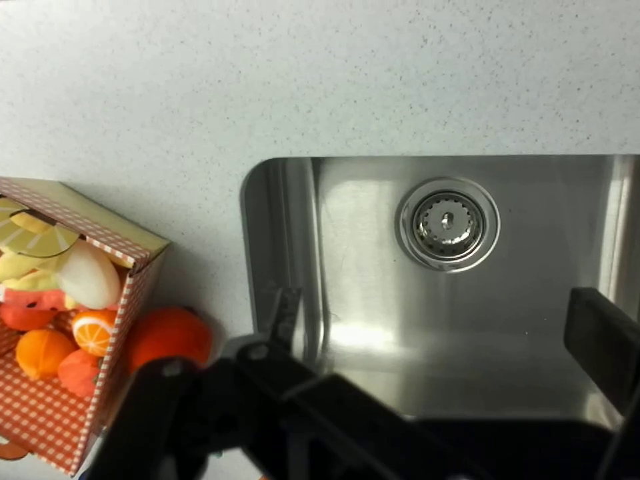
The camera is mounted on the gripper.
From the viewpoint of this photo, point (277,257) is 58.4 cm away.
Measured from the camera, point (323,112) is 42.4 cm away.
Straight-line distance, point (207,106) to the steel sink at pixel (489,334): 42.1 cm.
